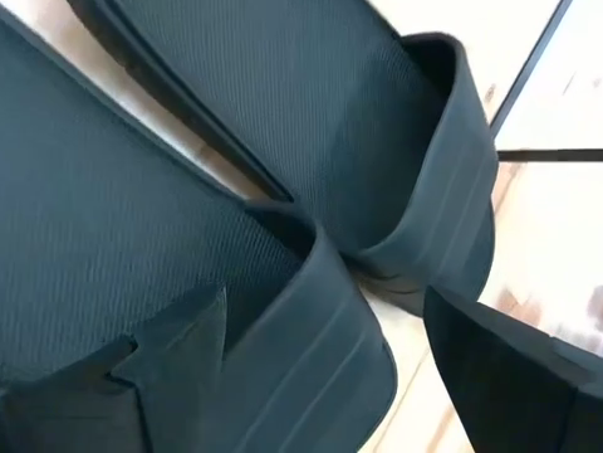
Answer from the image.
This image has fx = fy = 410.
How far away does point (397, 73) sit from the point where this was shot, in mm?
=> 181 mm
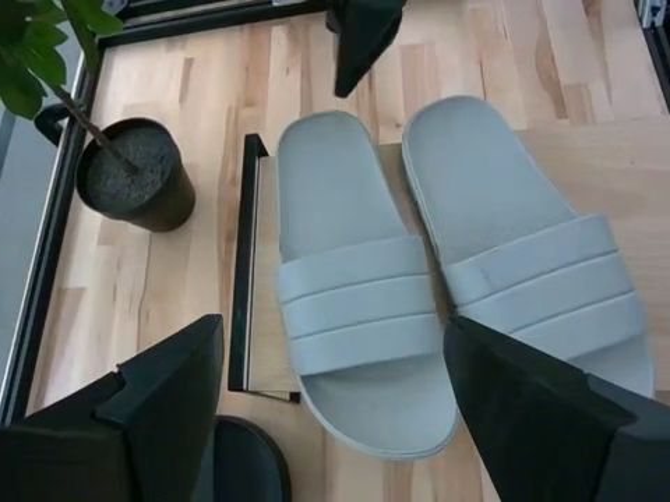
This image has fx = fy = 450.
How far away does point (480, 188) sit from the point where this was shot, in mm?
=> 330 mm
